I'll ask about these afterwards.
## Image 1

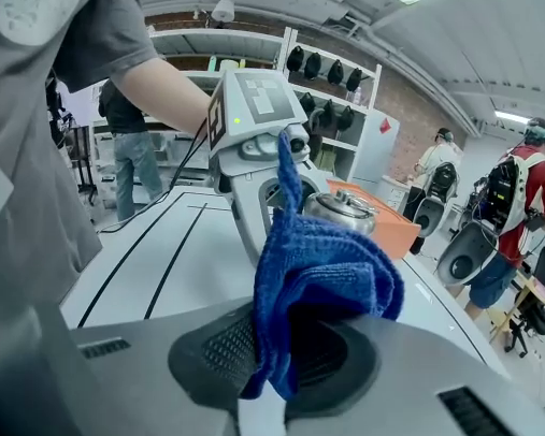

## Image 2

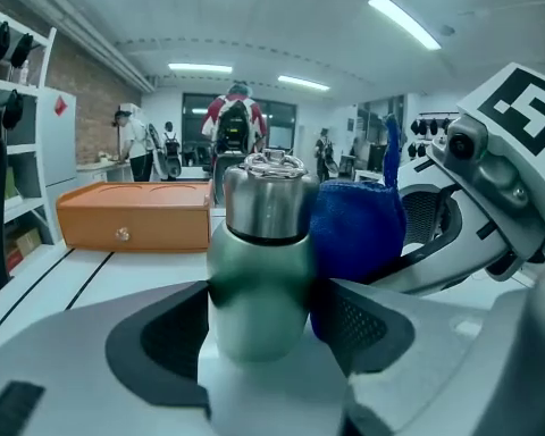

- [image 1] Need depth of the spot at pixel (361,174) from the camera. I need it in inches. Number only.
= 72.4
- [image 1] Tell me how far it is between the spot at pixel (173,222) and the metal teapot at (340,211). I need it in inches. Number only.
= 11.7
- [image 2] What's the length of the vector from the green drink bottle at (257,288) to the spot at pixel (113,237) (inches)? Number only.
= 9.7
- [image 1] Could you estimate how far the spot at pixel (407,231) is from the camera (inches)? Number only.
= 10.1
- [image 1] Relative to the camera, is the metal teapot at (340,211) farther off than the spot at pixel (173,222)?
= No.
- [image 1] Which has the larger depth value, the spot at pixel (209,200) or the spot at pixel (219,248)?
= spot at pixel (209,200)
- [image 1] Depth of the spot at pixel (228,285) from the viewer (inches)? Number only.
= 7.5
